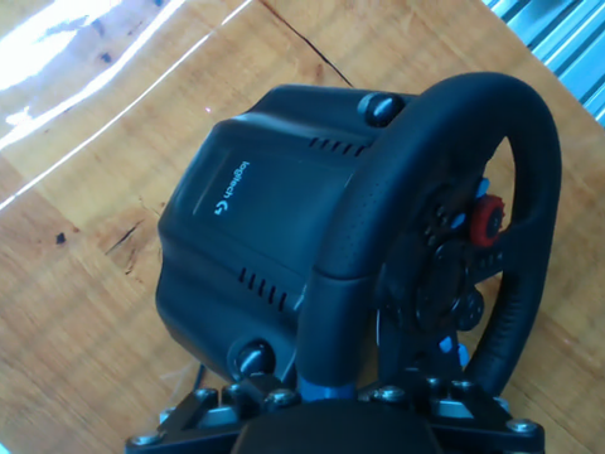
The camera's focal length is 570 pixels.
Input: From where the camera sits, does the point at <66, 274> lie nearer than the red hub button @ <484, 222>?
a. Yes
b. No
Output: b
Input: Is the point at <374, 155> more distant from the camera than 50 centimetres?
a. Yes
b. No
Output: b
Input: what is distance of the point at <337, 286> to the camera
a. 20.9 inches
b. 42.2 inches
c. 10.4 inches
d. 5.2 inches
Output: c
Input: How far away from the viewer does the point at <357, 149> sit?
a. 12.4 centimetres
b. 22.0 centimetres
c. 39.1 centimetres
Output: c
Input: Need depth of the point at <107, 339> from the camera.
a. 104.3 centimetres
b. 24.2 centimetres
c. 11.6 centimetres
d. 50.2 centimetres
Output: d
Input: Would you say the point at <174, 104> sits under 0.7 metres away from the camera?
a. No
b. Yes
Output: b
